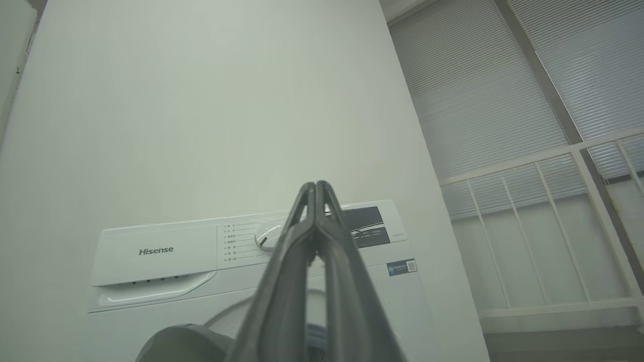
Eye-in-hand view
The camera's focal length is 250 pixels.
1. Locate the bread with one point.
No bread in view, so I can't say.
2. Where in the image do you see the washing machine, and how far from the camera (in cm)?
(x=161, y=252), 42.7 cm
